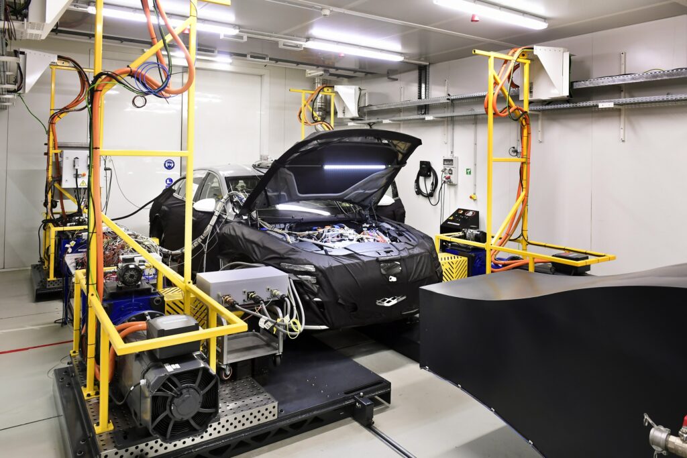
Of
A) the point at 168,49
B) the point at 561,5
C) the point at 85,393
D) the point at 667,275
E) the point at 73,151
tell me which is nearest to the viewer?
the point at 667,275

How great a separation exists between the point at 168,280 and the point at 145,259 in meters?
1.81

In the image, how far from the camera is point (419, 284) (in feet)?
13.1

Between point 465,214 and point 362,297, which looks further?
point 465,214

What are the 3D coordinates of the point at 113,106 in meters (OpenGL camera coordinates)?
(-3.75, 1.99, -8.09)

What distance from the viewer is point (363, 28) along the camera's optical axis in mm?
6496

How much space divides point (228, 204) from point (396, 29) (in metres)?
3.55

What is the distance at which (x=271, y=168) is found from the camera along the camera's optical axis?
381 cm

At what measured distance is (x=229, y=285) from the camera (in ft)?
9.75

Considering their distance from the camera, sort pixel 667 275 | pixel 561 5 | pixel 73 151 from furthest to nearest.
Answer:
pixel 73 151, pixel 561 5, pixel 667 275

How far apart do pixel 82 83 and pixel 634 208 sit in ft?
21.8

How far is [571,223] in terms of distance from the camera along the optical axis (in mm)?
6578

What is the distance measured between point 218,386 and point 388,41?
6.01 m

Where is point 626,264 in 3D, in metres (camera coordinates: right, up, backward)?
(3.41, -0.43, -5.98)

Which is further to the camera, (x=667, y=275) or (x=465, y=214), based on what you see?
(x=465, y=214)

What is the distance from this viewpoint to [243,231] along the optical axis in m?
4.08

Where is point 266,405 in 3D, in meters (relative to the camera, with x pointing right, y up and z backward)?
(-0.44, -1.00, -2.80)

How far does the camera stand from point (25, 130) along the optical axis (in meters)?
7.38

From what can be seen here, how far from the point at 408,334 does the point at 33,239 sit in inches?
247

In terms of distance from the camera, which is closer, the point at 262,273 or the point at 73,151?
the point at 262,273

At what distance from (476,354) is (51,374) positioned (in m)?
3.22

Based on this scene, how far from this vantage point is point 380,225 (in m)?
4.73

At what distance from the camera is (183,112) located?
874cm
